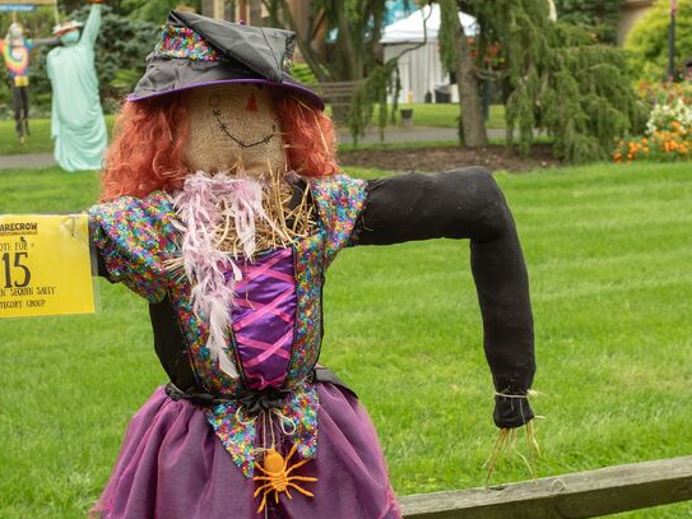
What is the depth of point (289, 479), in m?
2.465
